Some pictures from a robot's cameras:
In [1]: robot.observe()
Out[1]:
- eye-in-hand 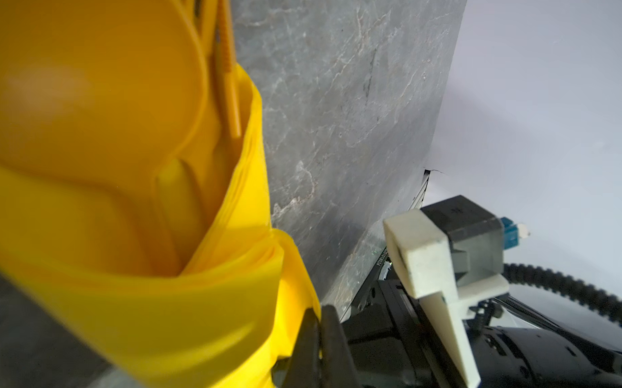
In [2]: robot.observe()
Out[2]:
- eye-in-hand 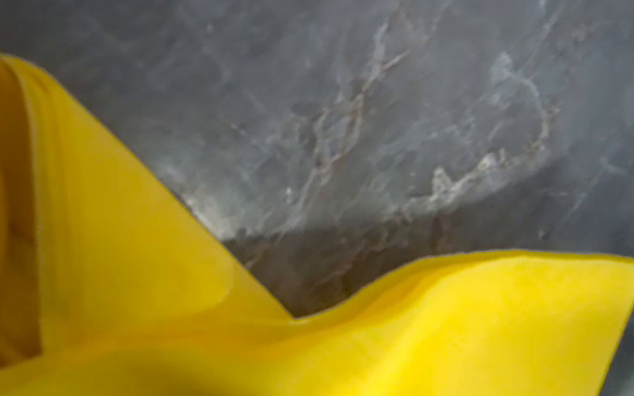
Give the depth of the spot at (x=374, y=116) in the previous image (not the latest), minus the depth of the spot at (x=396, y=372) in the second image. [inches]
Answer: 3.3 inches.
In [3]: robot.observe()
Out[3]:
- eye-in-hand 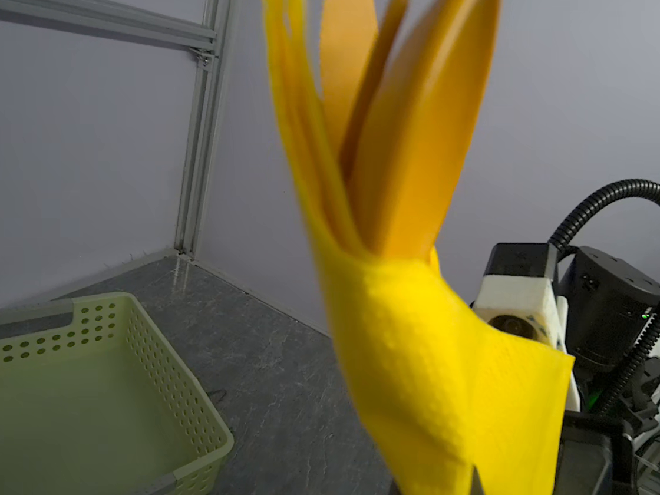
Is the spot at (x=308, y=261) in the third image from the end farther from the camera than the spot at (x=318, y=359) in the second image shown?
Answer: Yes.
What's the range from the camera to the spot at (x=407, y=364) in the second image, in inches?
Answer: 4.2 inches.
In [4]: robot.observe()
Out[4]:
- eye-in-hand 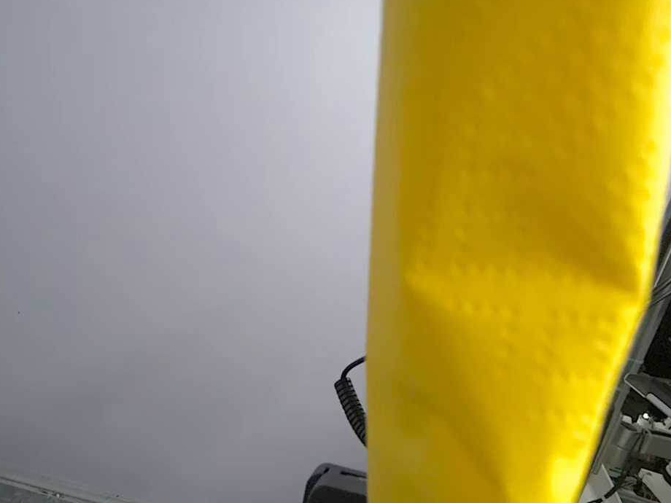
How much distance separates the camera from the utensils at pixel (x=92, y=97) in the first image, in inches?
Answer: 2.0 inches.
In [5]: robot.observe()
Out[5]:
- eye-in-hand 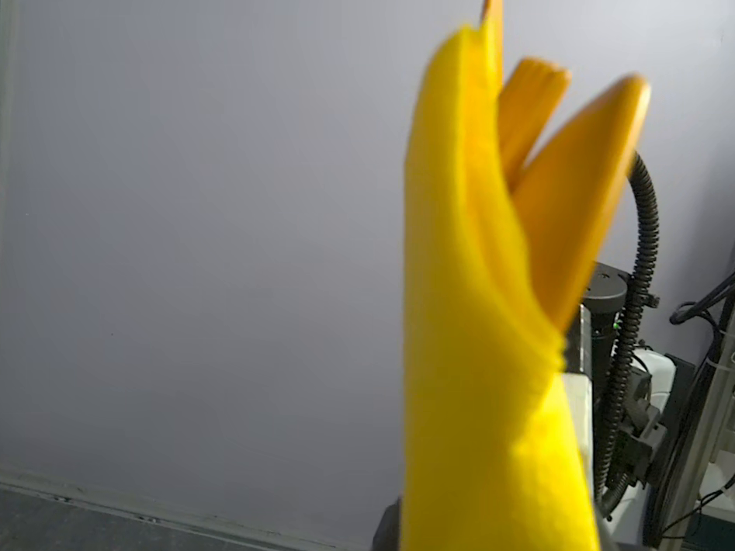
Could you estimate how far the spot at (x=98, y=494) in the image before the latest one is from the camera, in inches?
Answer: 29.0 inches.
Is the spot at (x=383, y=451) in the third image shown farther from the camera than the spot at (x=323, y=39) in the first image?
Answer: No.
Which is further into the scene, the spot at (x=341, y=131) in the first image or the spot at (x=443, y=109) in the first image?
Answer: The spot at (x=443, y=109) in the first image.
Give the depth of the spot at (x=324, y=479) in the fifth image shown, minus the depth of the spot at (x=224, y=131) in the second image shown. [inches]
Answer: 28.9 inches.
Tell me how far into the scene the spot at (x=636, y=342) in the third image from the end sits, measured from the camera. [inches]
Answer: 8.2 inches.
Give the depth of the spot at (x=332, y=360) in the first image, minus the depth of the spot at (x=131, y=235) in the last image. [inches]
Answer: -28.6 inches.
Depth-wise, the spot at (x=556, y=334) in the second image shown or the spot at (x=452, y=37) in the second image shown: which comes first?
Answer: The spot at (x=452, y=37) in the second image shown.
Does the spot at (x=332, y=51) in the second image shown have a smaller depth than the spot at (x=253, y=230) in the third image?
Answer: Yes.
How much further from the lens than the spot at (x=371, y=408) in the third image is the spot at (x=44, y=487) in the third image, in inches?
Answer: 16.3 inches.
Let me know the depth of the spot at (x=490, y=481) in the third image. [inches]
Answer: 3.9 inches.
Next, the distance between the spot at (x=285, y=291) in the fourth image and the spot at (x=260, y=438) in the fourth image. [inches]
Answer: 8.3 inches.
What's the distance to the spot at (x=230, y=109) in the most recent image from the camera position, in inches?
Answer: 28.3 inches.
